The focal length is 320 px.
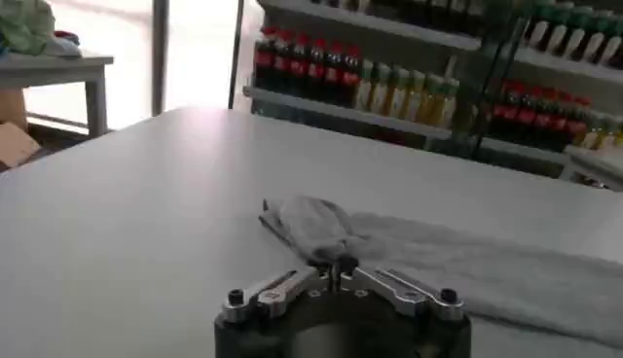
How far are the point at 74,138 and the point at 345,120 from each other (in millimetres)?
1821

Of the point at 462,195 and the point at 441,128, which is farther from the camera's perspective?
the point at 441,128

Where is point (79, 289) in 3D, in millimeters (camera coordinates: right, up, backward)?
(-127, -58, -173)

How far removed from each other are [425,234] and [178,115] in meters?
0.422

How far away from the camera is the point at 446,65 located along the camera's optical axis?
1.600 metres

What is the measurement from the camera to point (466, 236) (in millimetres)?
305

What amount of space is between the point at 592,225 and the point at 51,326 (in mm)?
575

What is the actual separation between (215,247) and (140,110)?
7.047 feet

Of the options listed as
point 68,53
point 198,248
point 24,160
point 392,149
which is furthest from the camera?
point 24,160

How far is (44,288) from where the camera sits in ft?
0.557

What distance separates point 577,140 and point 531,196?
1211 millimetres

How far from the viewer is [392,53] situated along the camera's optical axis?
1.583 meters

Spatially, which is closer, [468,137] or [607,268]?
[607,268]

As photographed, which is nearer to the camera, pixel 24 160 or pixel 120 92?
pixel 24 160

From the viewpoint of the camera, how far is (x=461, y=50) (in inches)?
61.16

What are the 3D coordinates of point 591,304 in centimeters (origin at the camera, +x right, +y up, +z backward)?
(21.3, -9.3, -24.4)

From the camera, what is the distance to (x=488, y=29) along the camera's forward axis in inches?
48.20

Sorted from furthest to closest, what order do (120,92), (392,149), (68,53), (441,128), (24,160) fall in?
(120,92), (24,160), (441,128), (68,53), (392,149)

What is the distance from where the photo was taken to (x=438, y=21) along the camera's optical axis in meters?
1.268

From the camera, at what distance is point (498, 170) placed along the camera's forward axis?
60.4 cm

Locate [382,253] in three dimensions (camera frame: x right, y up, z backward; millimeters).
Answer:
(55, -56, -255)

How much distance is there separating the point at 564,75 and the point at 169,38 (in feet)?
6.944

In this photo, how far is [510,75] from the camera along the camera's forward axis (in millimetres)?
1551
